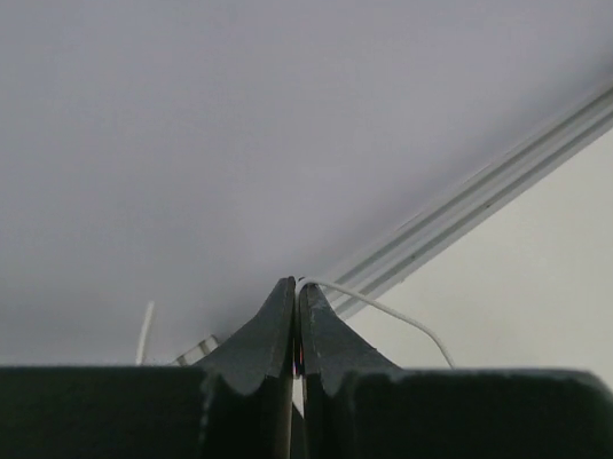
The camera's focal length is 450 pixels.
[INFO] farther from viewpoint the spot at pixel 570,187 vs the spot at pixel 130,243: the spot at pixel 570,187
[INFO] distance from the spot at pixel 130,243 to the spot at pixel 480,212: 0.436 metres
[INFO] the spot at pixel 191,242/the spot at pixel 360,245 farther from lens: the spot at pixel 360,245
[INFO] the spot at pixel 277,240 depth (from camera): 0.452 metres
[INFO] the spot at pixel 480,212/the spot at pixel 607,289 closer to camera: the spot at pixel 607,289
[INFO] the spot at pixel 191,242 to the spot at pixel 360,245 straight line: 0.250 metres
